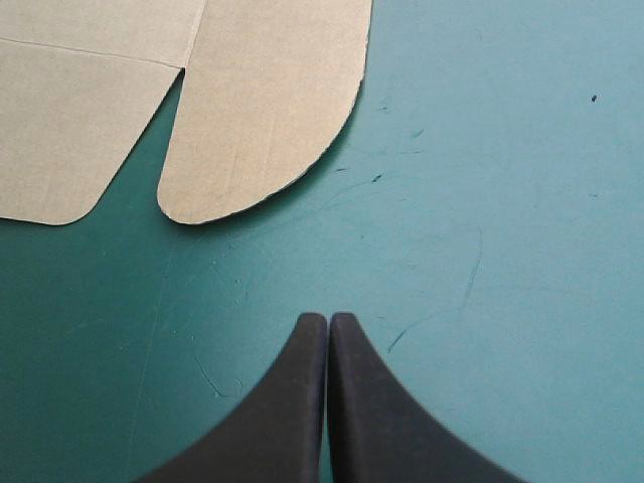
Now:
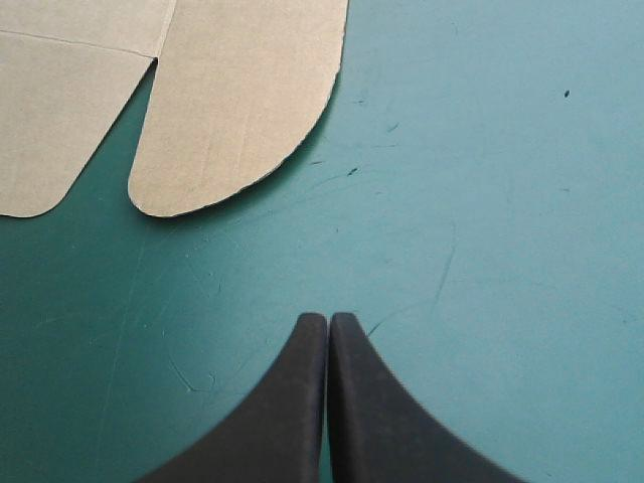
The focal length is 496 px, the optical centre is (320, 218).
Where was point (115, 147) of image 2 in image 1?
[144, 156]
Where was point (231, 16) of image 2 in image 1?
[257, 26]
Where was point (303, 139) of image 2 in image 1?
[327, 147]
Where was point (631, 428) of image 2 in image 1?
out of view
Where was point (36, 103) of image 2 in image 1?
[69, 113]
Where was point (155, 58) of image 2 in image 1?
[182, 69]
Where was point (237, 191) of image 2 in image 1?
[263, 199]
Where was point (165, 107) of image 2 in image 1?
[192, 116]
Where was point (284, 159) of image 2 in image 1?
[308, 167]
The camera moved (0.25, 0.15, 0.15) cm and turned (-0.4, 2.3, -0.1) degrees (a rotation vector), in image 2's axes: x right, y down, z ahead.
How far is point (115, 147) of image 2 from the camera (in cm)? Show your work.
Same point in image 1: (144, 156)
Lens distortion: small
Without the rotation = (144, 156) rotated by (0.4, -2.3, 0.1) degrees = (121, 151)
Disparity in x = 121 − 115 = 6 px, too small to triangulate
Depth by eye ≈ 24.3 cm
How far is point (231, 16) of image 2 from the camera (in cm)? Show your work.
Same point in image 1: (257, 26)
Lens distortion: small
Without the rotation = (257, 26) rotated by (0.4, -2.3, 0.1) degrees = (237, 21)
Disparity in x = 237 − 231 = 6 px, too small to triangulate
Depth by eye ≈ 26.7 cm
